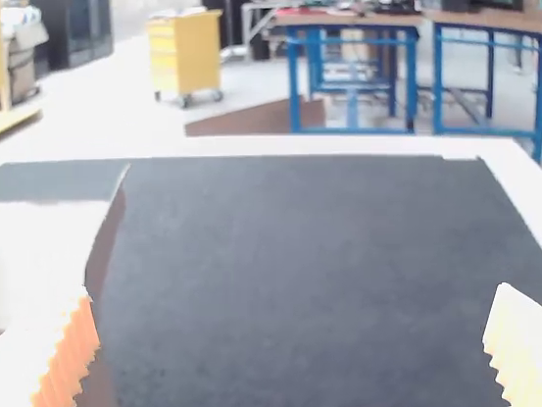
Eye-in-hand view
Report the depth value at the point at (159, 79). I need it in feet. 14.8
Between the point at (443, 263) and the point at (38, 55), which is further from where the shot was taken? point at (38, 55)
Figure out whether the point at (204, 78) or the point at (317, 117) is nearer the camera. point at (317, 117)
What's the distance to the point at (198, 271) from the camera position in feet? 2.0
